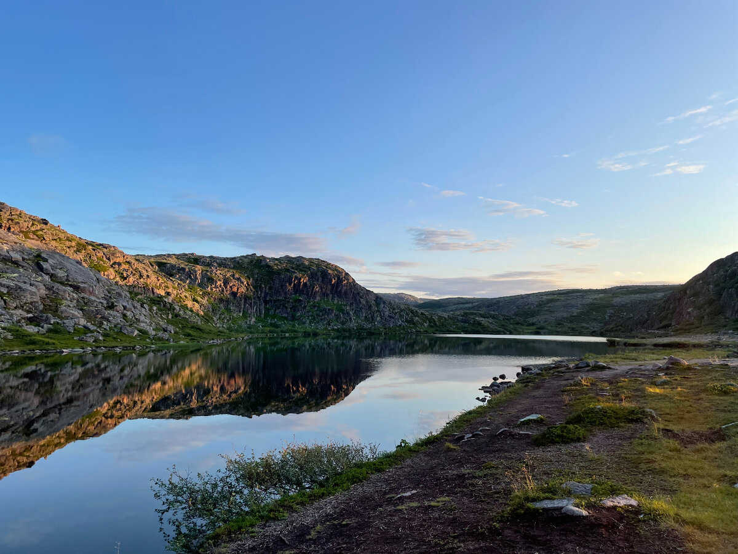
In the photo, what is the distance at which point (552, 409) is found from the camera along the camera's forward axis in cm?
3825

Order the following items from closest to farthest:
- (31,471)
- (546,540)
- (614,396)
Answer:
(546,540) → (31,471) → (614,396)

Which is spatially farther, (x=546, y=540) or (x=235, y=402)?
(x=235, y=402)

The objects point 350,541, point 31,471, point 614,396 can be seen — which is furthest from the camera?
point 614,396

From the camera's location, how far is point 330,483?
2495cm

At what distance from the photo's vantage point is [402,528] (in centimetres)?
1602

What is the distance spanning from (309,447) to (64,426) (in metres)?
29.0

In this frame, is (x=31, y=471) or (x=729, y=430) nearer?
(x=729, y=430)

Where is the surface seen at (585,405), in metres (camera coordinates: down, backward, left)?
(12.41, -35.81, -20.99)

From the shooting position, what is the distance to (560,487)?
16234 mm

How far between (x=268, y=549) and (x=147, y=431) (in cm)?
3198

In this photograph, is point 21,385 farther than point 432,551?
Yes

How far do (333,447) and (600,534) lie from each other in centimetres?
2032

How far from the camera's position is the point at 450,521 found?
1563cm

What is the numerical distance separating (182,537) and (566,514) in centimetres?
1773

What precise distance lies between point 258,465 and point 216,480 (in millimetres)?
2956

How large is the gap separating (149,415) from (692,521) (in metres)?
54.3

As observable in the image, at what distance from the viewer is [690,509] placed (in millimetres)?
13047

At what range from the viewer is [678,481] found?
53.8 ft

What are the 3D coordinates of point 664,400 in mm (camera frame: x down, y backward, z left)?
(11312, -33938, -27109)

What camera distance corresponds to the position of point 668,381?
1731 inches

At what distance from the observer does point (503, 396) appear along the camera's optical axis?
51.4 m

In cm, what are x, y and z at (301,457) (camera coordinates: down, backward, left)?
(1326, -2717, 495)
